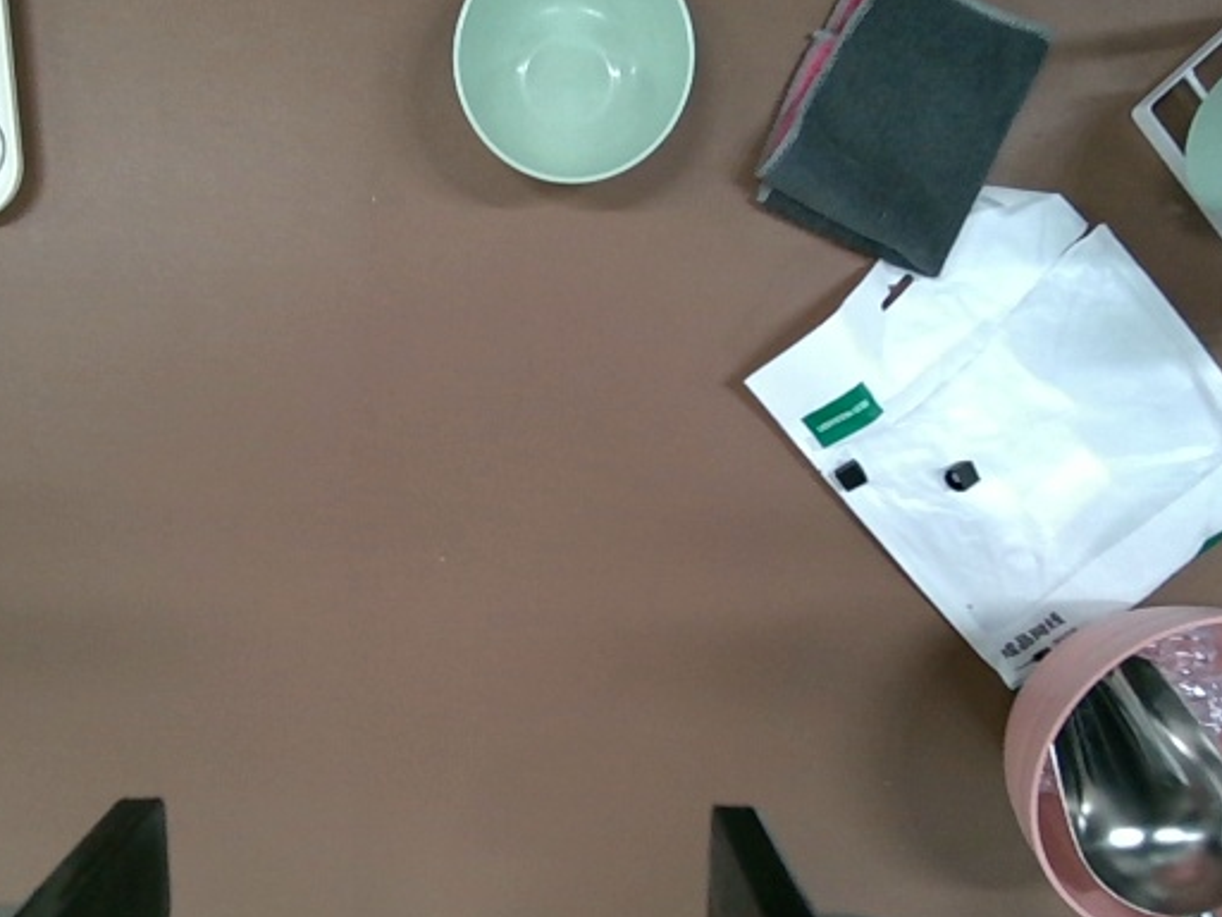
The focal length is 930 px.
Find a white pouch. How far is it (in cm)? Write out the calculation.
Location: (1029, 428)
Edges: (880, 540), (1166, 304)
Span in pixels = sqrt((1166 - 880)^2 + (540 - 304)^2) = 371 px
Real span: about 20.6 cm
Depth = focal length * real span / span in pixels = 930 * 20.6 / 371 = 51.6 cm
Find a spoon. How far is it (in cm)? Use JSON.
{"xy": [1161, 810], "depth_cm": 51.4}
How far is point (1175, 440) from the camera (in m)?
0.535
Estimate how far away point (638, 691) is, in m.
0.578
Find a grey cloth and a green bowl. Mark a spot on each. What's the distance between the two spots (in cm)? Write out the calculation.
Grey cloth: at (891, 146), depth: about 49.6 cm
Green bowl: at (574, 39), depth: about 49.1 cm
Offset in the image plane: about 18.1 cm
Depth offset = 49.6 - 49.1 = 0.5 cm
Straight-line distance = sqrt(offset in the image plane^2 + depth offset^2) = sqrt(18.1^2 + 0.5^2) = 18.1 cm
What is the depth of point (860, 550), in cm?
55.9
